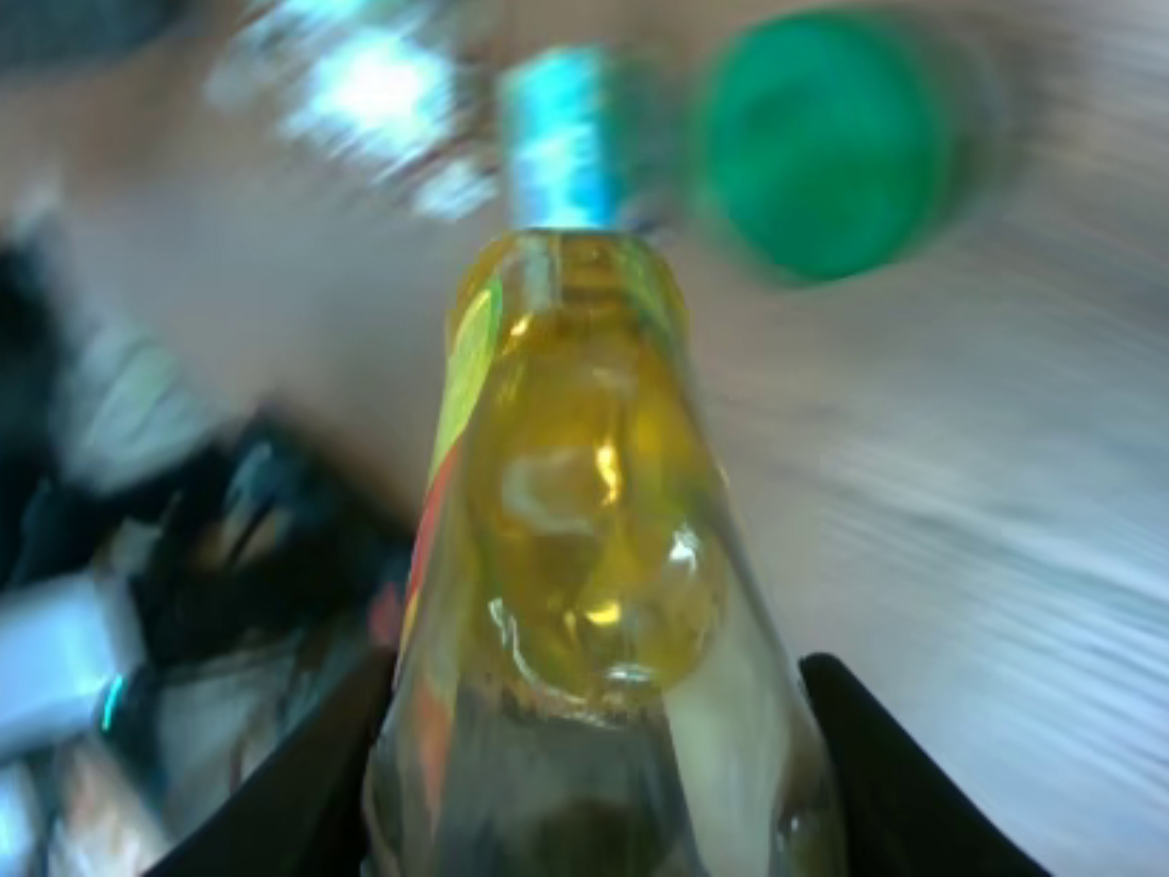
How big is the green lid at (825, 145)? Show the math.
True size ~ 6.4 cm
Opposite edges: (700, 166), (958, 123)
Size in the image = sqrt((958 - 700)**2 + (166 - 123)**2) = 262 px
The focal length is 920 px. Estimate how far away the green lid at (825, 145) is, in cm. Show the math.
Distance = focal length * true size / size in the image = 920 * 6.4 / 262 = 22.5 cm
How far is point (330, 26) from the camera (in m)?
0.405
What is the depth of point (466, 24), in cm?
38.2
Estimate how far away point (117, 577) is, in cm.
47.2
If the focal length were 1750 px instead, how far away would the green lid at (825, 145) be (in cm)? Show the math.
Distance = focal length * true size / size in the image = 1750 * 6.4 / 262 = 42.7 cm
